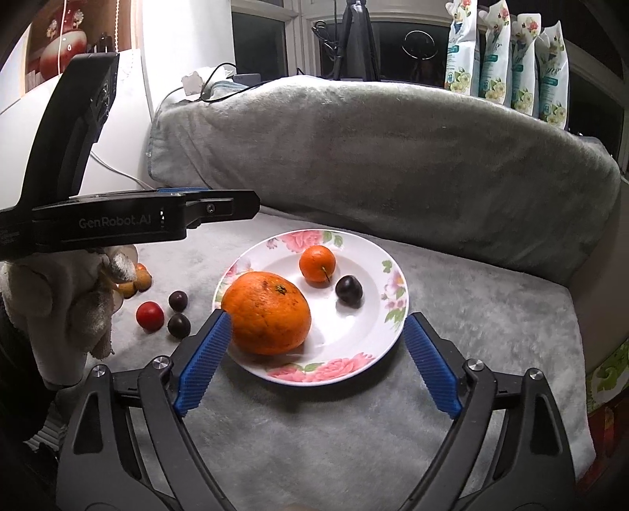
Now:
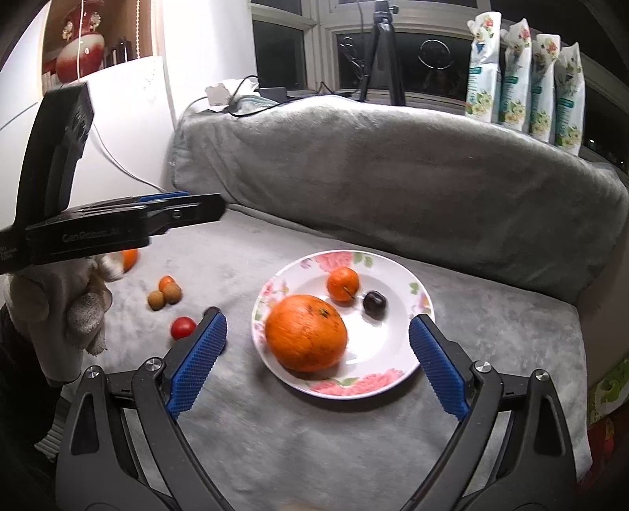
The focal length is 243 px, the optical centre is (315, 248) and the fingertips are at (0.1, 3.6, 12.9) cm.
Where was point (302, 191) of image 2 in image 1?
[271, 172]
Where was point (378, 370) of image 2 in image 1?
[346, 354]
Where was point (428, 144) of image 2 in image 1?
[399, 115]
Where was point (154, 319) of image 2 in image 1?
[124, 307]
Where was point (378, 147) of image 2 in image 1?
[346, 122]
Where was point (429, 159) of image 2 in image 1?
[400, 131]
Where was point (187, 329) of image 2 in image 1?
[151, 314]
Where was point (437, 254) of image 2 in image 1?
[414, 232]
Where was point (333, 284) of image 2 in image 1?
[306, 265]
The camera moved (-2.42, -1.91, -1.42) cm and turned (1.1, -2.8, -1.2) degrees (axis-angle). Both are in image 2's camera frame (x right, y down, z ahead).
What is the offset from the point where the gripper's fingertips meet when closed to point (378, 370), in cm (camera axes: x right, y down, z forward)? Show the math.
Same point in image 1: (346, 354)
Lens distortion: too large to triangulate
Depth ≈ 18.5 cm
Right of the camera ≈ 5.4 cm
Down from the camera ≈ 10.5 cm
From the fingertips = (right, down, depth) - fingertips = (5.4, 10.5, 18.5) - (0.1, 3.6, 12.9) = (5.3, 6.9, 5.6) cm
Between the fingers? no
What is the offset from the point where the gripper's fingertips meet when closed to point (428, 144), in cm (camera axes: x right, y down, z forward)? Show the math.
Same point in image 1: (399, 115)
Lens distortion: too large to triangulate
Depth ≈ 23.3 cm
Right of the camera ≈ 12.7 cm
Down from the camera ≈ -11.7 cm
From the fingertips = (right, down, depth) - fingertips = (12.7, -11.7, 23.3) - (0.1, 3.6, 12.9) = (12.6, -15.3, 10.4) cm
Between the fingers? no
